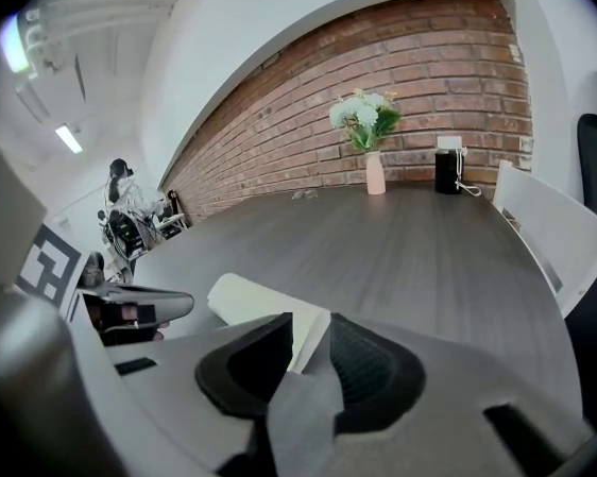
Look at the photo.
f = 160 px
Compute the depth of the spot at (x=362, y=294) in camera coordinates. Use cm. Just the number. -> 16.9
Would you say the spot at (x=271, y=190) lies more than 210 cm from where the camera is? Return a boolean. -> false
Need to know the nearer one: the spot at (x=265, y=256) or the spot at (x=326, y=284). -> spot at (x=326, y=284)
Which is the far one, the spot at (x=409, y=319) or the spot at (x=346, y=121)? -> spot at (x=346, y=121)
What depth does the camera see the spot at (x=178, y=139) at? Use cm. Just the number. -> 117.5
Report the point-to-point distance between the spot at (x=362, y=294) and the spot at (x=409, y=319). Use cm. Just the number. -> 5.7
